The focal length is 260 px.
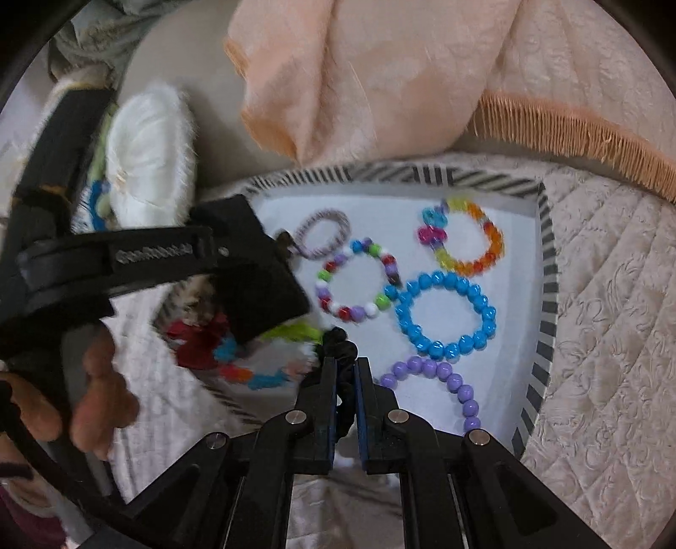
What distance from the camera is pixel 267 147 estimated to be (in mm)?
323

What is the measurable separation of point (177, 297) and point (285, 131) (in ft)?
0.87

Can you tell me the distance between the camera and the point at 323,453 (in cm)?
6.7

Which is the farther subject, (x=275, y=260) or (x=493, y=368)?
(x=275, y=260)

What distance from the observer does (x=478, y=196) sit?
0.600ft

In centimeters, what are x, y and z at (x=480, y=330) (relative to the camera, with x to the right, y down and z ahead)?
(8.2, 1.8, 13.7)

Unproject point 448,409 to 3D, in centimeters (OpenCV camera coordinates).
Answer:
(6.0, 6.1, 12.7)

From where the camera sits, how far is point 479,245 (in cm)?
17.2

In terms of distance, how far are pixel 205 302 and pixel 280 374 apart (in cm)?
10.0

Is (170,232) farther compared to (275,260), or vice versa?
(275,260)

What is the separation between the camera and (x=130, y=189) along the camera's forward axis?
1.201 ft

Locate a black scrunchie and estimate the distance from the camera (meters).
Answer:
(340,346), 0.138 meters

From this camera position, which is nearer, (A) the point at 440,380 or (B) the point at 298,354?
(A) the point at 440,380

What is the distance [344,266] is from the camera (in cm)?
21.0

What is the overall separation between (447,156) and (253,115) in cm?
25.3

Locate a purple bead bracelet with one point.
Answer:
[456,382]

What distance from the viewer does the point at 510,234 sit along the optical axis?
16.6 centimetres

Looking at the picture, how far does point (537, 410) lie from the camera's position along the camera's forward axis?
0.08 m

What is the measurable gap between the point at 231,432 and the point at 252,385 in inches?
1.83
